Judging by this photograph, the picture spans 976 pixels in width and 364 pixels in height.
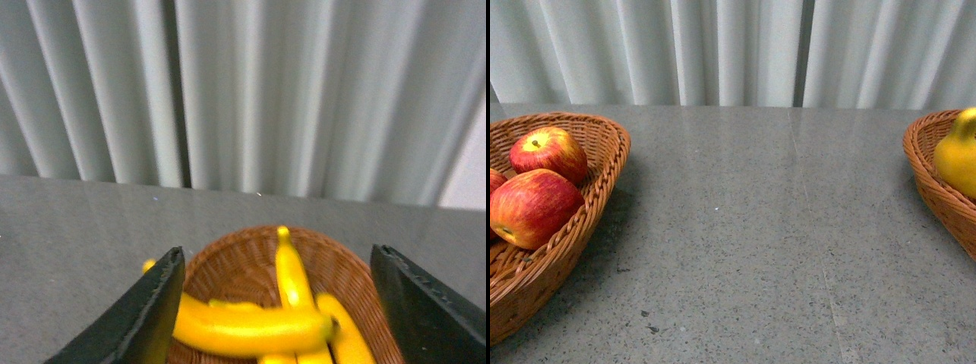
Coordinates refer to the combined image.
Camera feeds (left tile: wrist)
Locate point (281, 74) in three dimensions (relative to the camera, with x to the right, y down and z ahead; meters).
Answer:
(0.069, -0.205, 0.552)

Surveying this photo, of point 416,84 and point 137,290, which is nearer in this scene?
point 137,290

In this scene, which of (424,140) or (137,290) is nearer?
(137,290)

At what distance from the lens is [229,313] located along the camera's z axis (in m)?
0.319

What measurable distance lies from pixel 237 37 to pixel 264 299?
0.430 meters

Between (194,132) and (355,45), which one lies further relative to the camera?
(194,132)

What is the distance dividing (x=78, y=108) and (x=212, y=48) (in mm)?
301

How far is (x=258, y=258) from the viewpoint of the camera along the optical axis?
44.8 cm

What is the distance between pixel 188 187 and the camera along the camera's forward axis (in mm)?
690

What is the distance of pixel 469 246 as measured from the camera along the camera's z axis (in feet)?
1.755

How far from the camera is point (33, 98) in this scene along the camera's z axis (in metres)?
0.610

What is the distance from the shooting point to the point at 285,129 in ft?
1.996

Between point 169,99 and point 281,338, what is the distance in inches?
17.94

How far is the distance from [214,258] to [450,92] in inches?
19.53

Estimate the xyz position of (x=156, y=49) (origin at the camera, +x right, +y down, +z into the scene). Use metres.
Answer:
(-0.151, -0.237, 0.523)

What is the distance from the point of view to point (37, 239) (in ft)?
1.707

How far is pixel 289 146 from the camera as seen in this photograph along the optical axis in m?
0.626
